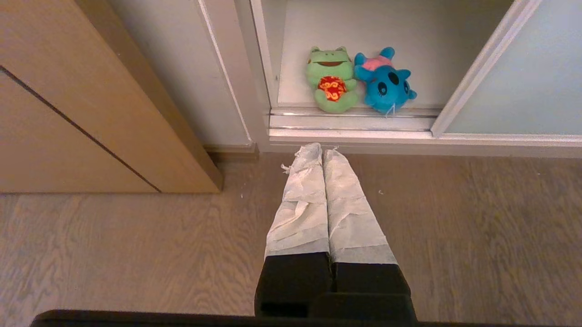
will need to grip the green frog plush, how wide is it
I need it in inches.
About 4.3 inches

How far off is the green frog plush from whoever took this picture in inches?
About 29.0 inches

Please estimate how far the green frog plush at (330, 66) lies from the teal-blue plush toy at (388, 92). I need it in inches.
About 6.2 inches

